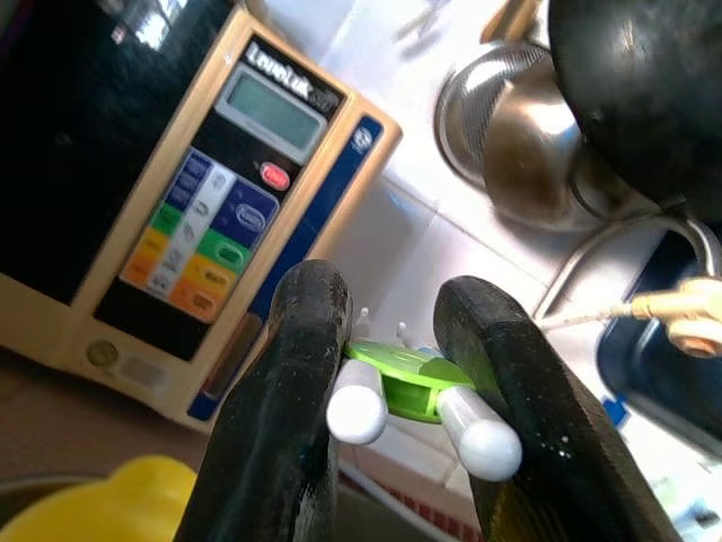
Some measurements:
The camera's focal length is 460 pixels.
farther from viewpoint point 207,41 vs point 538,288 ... Point 538,288
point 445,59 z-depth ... 49.8 centimetres
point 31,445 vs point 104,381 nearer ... Point 31,445
